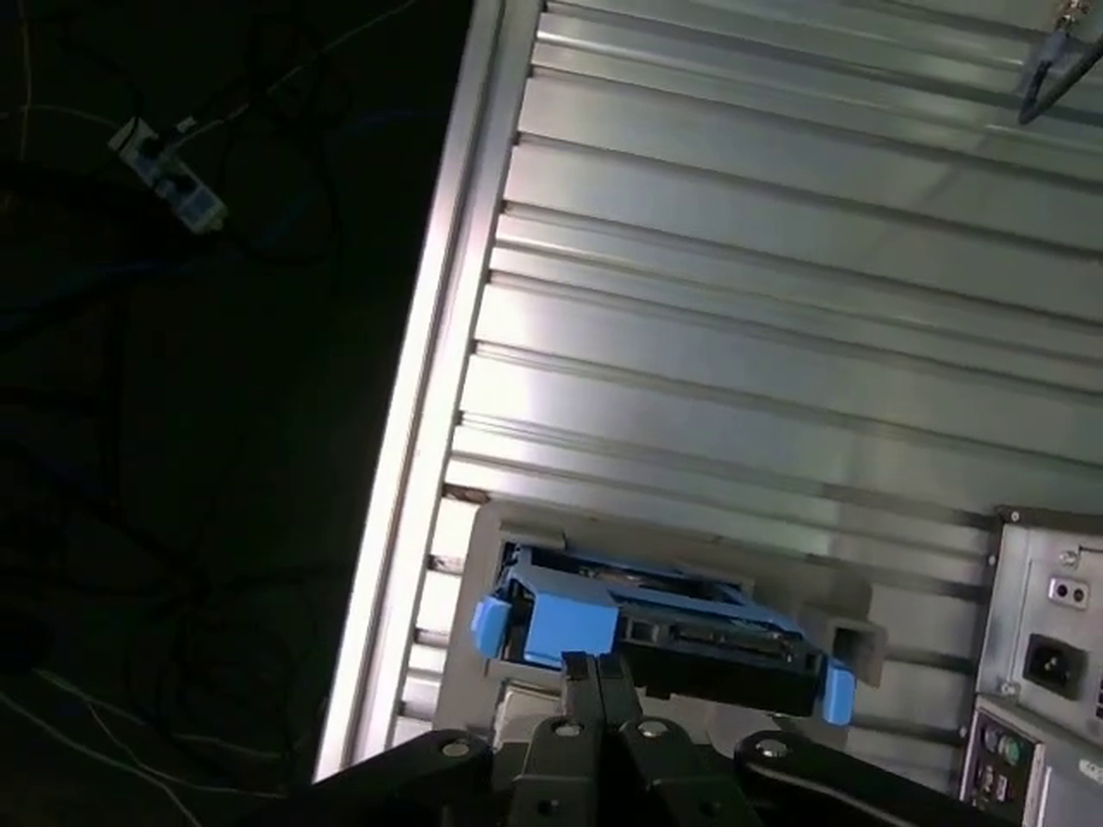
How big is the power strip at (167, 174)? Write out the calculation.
Physical size: about 24.9 cm
Edges: (121, 128), (221, 228)
Apparent size = sqrt((221 - 121)^2 + (228 - 128)^2) = 141 px
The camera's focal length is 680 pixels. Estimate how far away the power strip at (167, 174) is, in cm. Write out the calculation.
Depth = focal length * physical size / apparent size = 680 * 24.9 / 141 = 120.1 cm
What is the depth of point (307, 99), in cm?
121.9
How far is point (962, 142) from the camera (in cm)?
38.4
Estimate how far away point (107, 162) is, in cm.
119.4
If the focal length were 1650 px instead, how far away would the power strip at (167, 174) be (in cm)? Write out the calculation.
Depth = focal length * physical size / apparent size = 1650 * 24.9 / 141 = 291.4 cm
